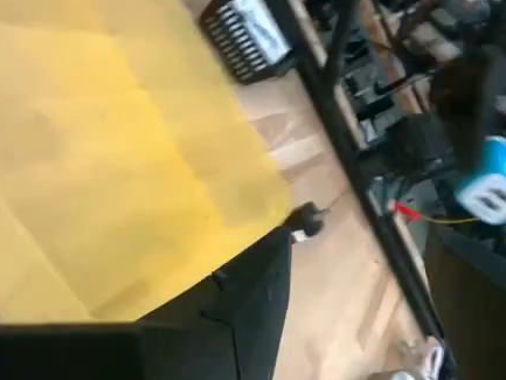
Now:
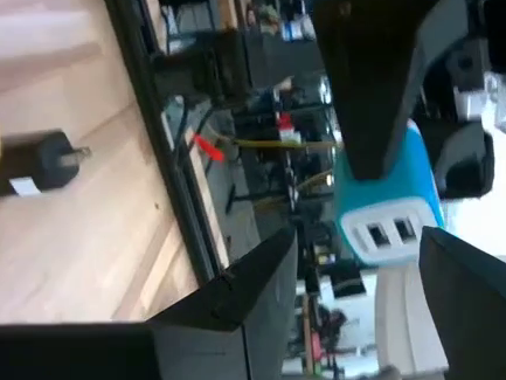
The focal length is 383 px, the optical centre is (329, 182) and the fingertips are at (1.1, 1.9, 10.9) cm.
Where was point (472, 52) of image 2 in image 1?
out of view
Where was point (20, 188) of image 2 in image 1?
[297, 237]
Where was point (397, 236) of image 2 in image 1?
[502, 201]
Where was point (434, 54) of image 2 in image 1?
[501, 92]
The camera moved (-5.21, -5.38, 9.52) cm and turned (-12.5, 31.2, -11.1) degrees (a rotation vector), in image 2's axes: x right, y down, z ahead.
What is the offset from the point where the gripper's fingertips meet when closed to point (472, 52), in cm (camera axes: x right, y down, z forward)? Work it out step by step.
In image 1: out of view, so can't triangulate
Estimated depth: about 18.1 cm
Right of the camera = (x - centre x) * depth / focal length = (472 - 329) * 18.1 / 383 = 6.8 cm
Down from the camera = (y - centre y) * depth / focal length = (52 - 182) * 18.1 / 383 = -6.1 cm
Offset = (right, down, depth) - fingertips = (6.8, -6.1, 18.1) - (1.1, 1.9, 10.9) = (5.7, -8.0, 7.2) cm
Between the fingers? no
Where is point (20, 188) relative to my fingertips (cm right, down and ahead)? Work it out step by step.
In image 1: (297, 237)
Lens distortion: small
With the camera's turn undone = (297, 237) rotated by (12.5, -31.2, 11.1) degrees = (48, 121)
Parallax in y = 121 - 188 = -67 px
Pixels from centre = 121 - 182 = -61 px
Depth = (focal length * move down - pixels from centre * move ahead) / parallax = (383 * (-5.38) - (-61) * 9.52) / (-67) = (-2060.54 - (-580.72)) / (-67) = -1479.82 / (-67) = 22.1 cm
Right of the camera: about -18.1 cm
Down from the camera: about 0.4 cm
Offset = (right, down, depth) - fingertips = (-18.1, 0.4, 22.1) - (1.1, 1.9, 10.9) = (-19.2, -1.5, 11.2) cm
Between the fingers? no
